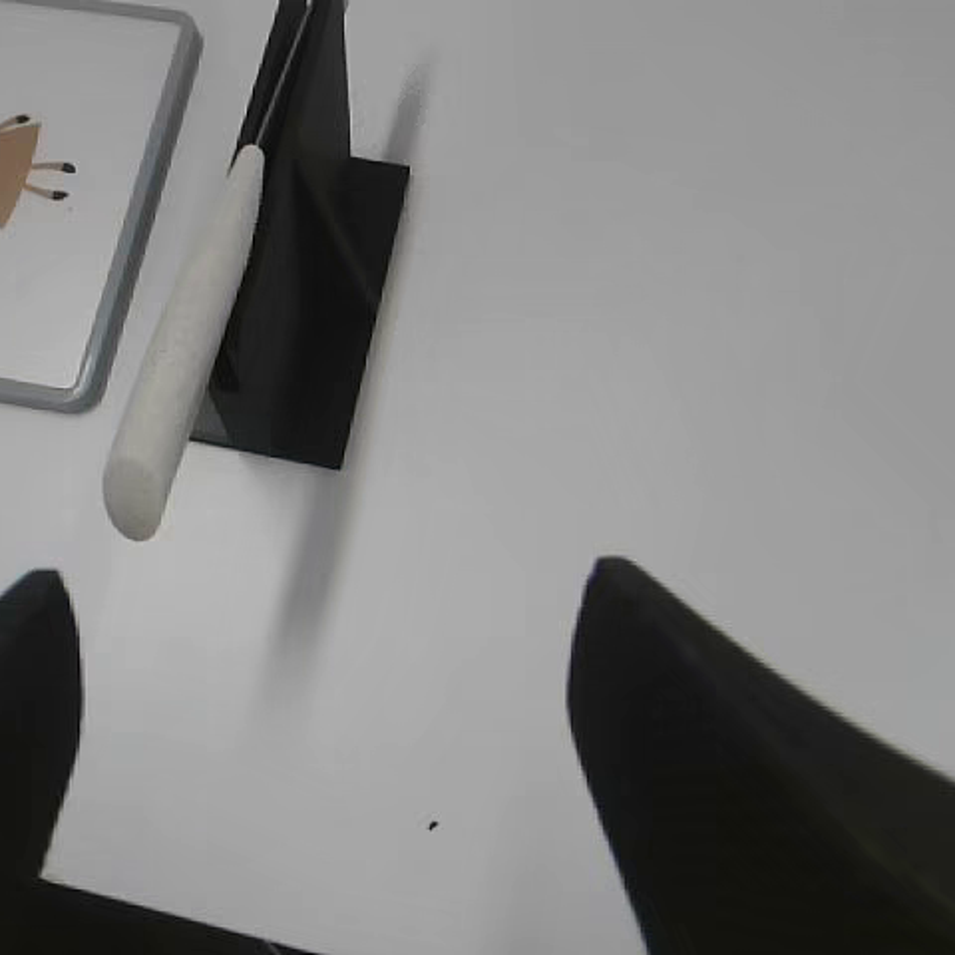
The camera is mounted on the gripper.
Prompt: A hand reaching in from which edge of the photo is less likely to knock the black stand near column 301, row 327, left or right?
Options: right | left
Response: right

Prompt: Swiping the handle toward the gripper: left or right, from the camera's view?
Options: left | right
Response: right

Prompt: From which side should air be blown at the handle to move it away from the photo's middle, left or right?
Options: left | right
Response: right

